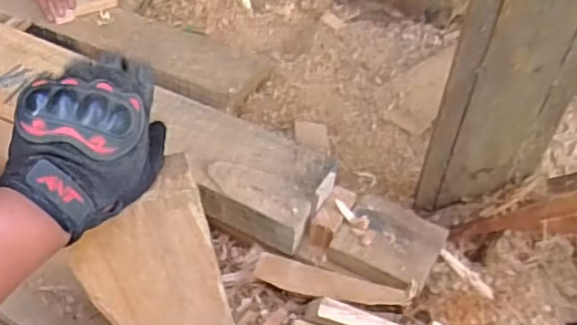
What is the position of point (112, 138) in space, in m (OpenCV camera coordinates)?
(-0.126, -0.017, 0.432)

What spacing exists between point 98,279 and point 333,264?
11.96 inches

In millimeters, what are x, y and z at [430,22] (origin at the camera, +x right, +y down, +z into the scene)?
(248, -252, 1224)

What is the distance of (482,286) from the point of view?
2.680ft

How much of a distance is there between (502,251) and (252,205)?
15.93 inches

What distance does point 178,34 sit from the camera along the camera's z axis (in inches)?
40.57

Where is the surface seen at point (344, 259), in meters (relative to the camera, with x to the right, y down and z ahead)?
(0.058, 0.111, 0.720)

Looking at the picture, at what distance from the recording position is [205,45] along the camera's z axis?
101.0cm

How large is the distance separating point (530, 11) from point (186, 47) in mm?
553

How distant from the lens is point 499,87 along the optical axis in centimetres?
65.3

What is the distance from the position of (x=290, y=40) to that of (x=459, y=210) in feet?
1.735

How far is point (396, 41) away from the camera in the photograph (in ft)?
4.046

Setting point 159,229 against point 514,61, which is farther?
point 514,61

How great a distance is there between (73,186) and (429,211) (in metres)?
0.502

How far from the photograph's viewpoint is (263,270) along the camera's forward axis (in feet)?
2.315

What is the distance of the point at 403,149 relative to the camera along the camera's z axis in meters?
0.966

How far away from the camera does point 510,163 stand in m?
0.724

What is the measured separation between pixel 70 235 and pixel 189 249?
0.391 feet

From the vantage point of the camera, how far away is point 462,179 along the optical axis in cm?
74.9
